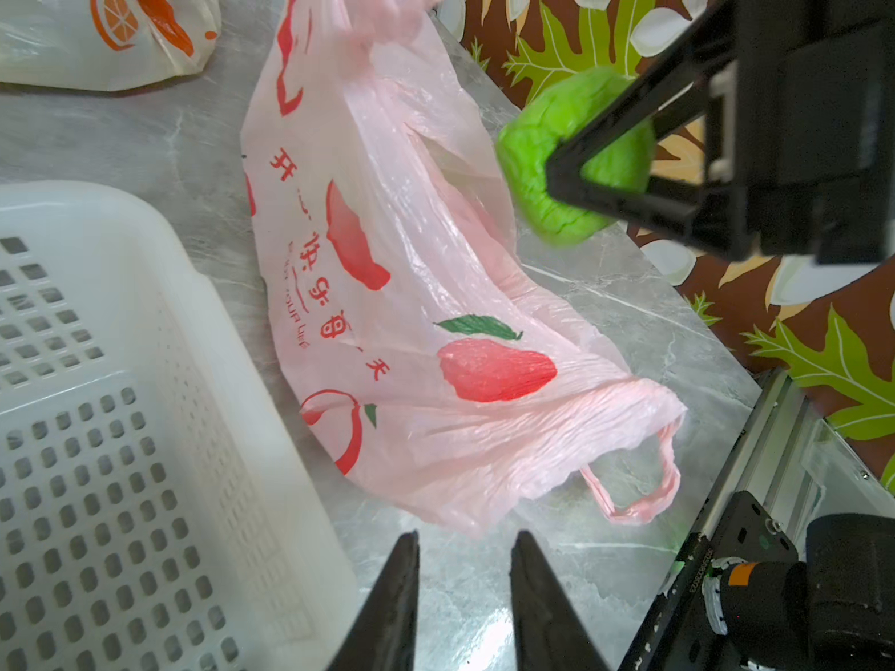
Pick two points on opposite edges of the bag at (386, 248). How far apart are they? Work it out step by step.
Physical size: about 22.3 cm
Edge pixels: (266, 62), (545, 492)
Size in pixels = sqrt((545 - 266)^2 + (492 - 62)^2) = 513 px
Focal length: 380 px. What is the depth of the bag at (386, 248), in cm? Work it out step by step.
Depth = focal length * physical size / size in pixels = 380 * 22.3 / 513 = 16.5 cm
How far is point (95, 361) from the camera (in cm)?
21.9
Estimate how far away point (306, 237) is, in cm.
20.4
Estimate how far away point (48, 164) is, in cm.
27.1
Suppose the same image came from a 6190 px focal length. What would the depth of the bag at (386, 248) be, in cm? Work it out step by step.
Depth = focal length * physical size / size in pixels = 6190 * 22.3 / 513 = 269.1 cm
